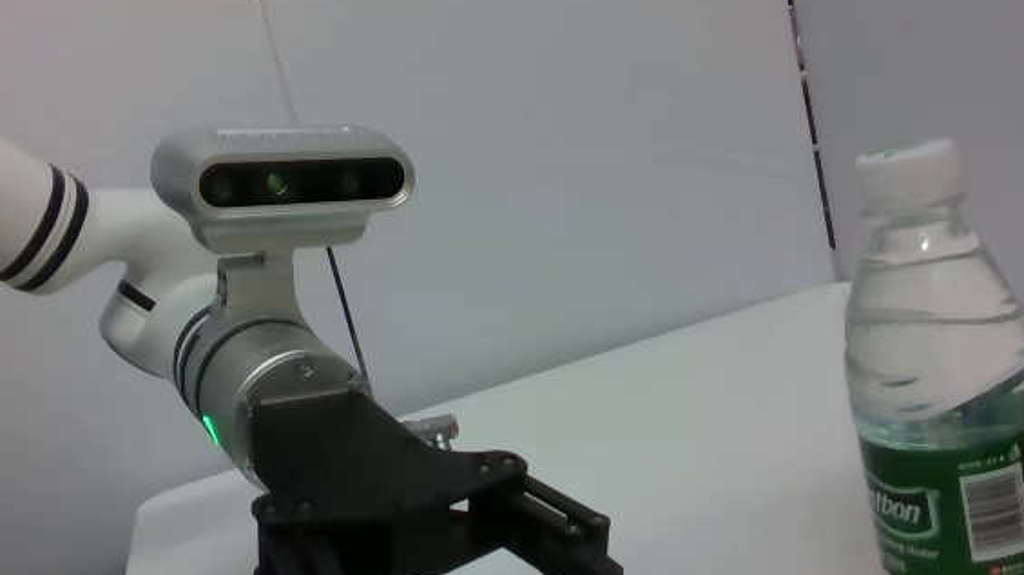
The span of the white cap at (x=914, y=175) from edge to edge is 20 mm.
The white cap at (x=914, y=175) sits 349 mm from the camera.
